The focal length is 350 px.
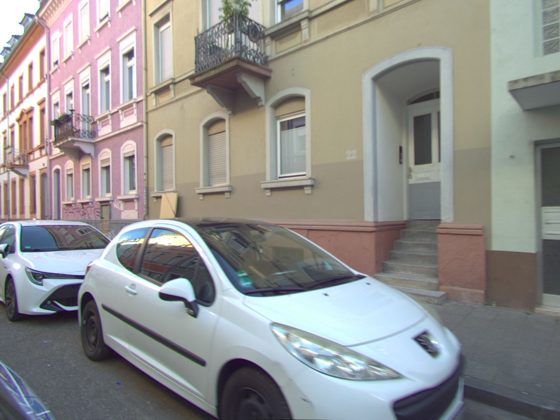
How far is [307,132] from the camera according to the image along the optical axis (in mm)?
6924

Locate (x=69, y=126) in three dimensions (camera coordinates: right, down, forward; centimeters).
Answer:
(-849, -328, 1441)

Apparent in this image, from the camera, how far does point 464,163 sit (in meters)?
4.98

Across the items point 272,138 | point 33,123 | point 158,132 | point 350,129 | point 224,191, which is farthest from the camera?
point 33,123

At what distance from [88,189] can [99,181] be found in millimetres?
1988

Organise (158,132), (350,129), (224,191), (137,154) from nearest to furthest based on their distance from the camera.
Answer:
(350,129), (224,191), (158,132), (137,154)

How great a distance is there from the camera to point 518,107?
448 centimetres

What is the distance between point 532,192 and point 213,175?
23.5ft

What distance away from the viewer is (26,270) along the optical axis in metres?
5.09

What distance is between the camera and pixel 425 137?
7723 millimetres

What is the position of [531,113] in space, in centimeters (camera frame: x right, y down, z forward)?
(327, -122, 443)

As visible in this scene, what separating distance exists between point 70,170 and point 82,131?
2.15 m

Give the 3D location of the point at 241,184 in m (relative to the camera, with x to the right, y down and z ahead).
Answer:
(-0.91, -0.59, 8.35)

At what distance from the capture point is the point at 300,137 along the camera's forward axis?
24.4ft

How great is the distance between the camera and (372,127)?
597cm

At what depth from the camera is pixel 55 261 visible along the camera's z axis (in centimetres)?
519

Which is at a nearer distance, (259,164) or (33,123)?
(259,164)

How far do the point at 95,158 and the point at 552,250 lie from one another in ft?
50.7

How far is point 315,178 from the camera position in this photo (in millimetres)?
6809

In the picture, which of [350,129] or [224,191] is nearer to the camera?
[350,129]

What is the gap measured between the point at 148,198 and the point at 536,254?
34.5 feet

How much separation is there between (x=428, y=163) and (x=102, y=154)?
41.3 feet

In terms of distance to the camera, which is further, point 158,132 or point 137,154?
point 137,154
